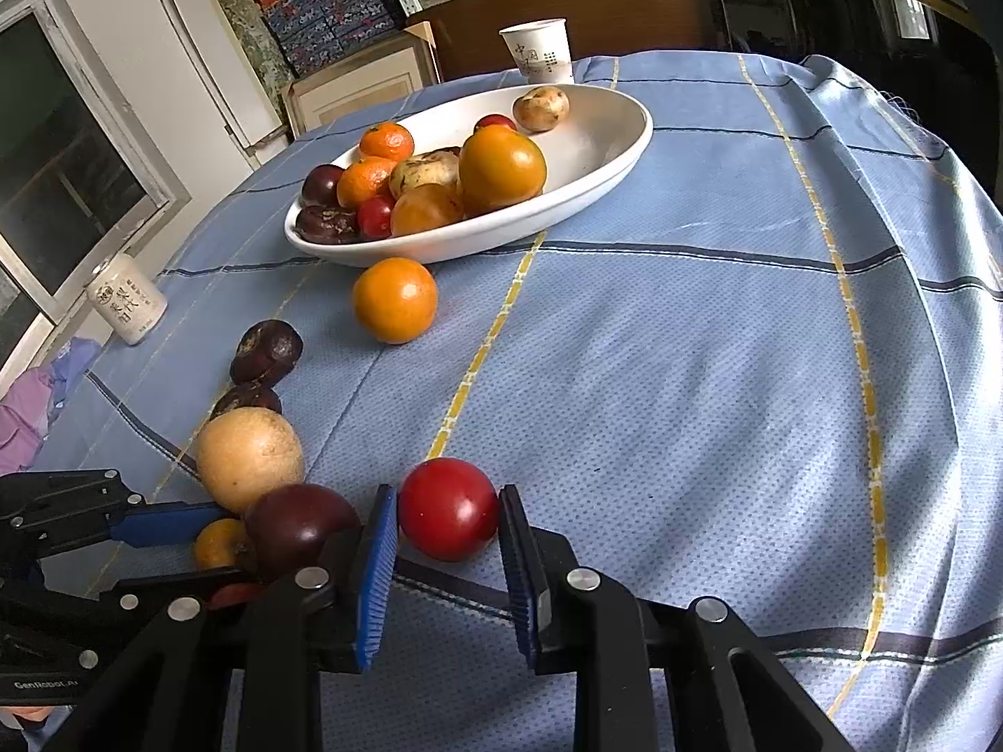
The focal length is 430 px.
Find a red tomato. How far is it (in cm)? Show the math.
Pixel: (447, 504)
Edge pixels: (447, 457), (447, 561)
Size in pixels = 561 − 457 = 104 px
Real size ≈ 3.0 cm
Depth = focal length × real size / size in pixels = 430 × 3.0 / 104 = 12.4 cm
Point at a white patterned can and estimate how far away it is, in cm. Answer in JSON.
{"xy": [122, 292], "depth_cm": 32.2}
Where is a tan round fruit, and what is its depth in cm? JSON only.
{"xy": [250, 453], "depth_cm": 15.2}
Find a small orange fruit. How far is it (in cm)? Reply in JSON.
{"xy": [366, 178], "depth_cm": 24.9}
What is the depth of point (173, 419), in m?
0.243
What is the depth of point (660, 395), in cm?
13.7
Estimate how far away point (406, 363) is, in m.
0.191
